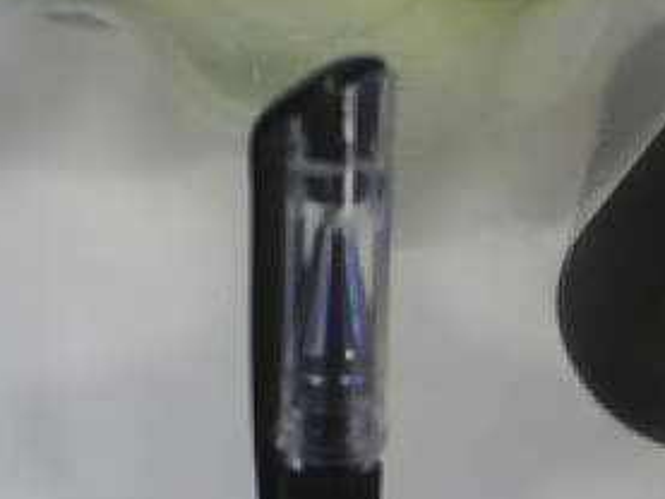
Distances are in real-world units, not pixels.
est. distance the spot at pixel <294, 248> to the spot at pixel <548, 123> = 268 mm
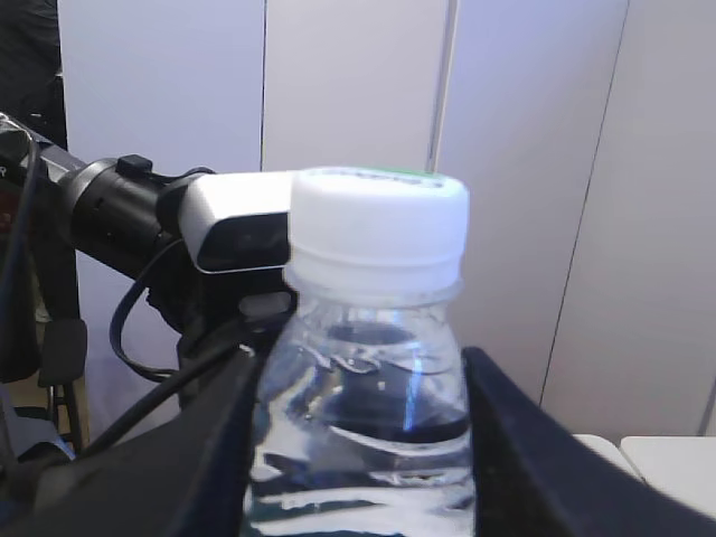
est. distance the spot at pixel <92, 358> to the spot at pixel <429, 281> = 1343 mm
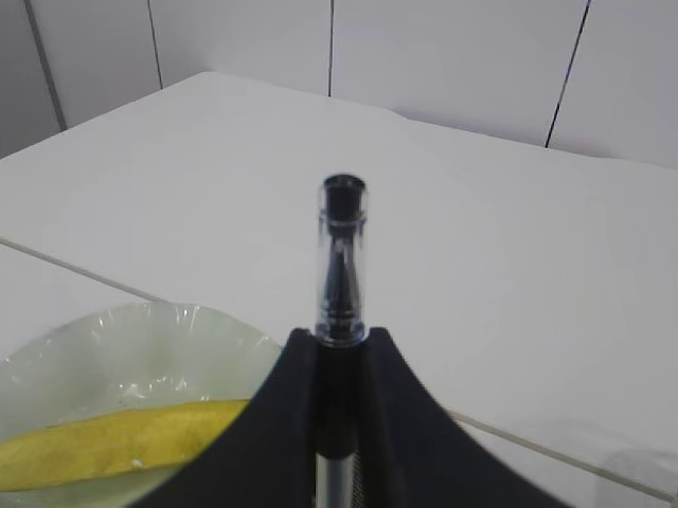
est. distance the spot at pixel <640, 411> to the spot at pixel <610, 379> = 34 mm
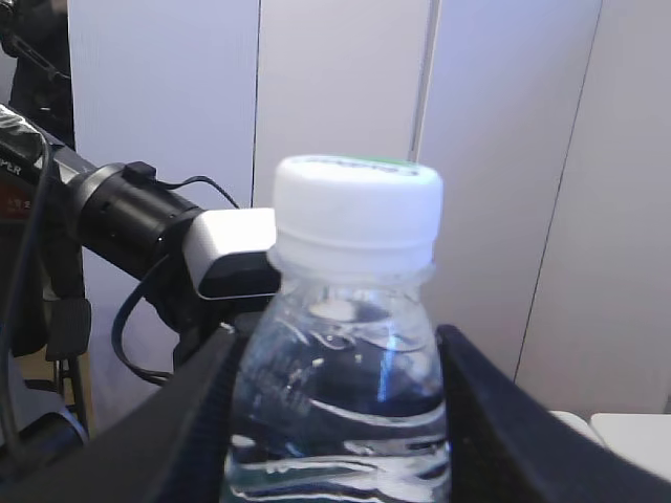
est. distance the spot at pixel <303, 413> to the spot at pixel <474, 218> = 1304 mm
